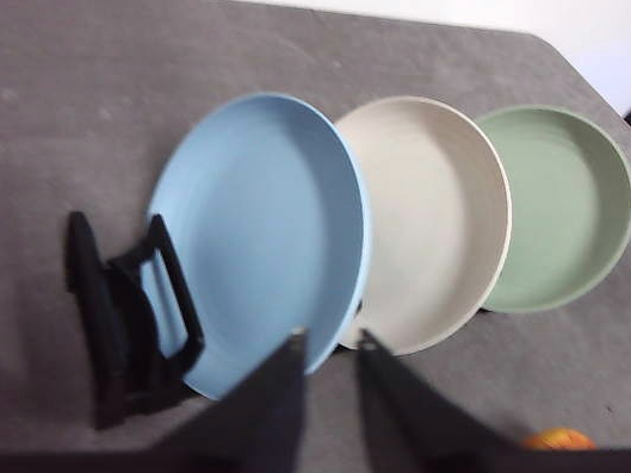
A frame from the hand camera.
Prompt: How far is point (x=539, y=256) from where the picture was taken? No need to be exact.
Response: about 49cm

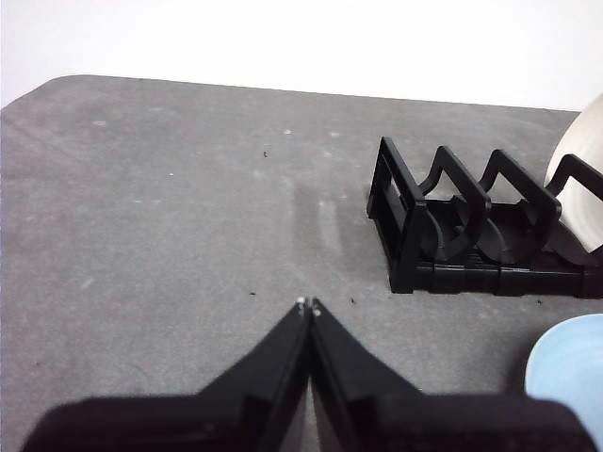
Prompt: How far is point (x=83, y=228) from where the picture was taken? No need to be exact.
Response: about 35cm

